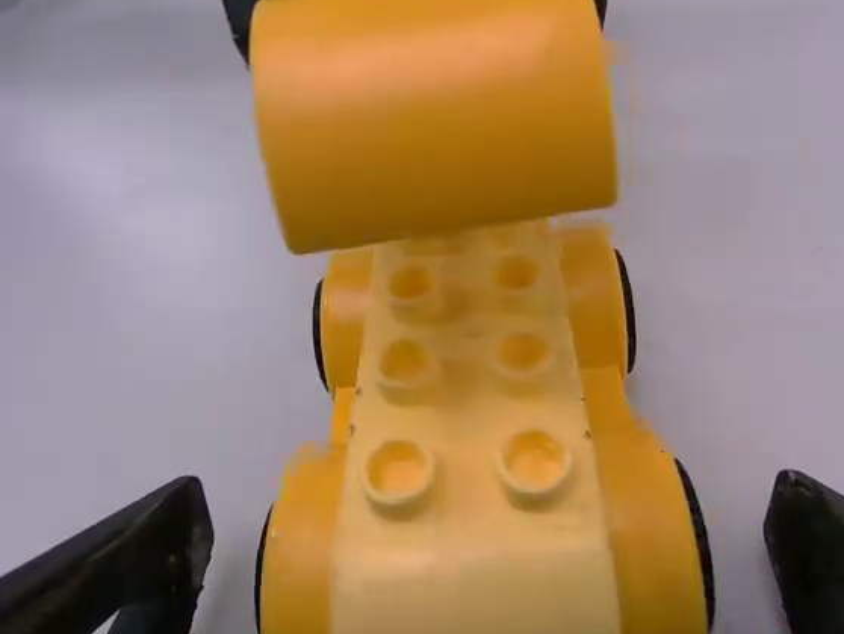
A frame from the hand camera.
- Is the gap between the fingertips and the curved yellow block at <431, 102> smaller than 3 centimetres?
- No.
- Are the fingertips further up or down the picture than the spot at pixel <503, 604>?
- Up.
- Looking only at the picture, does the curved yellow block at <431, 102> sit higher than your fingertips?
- Yes.
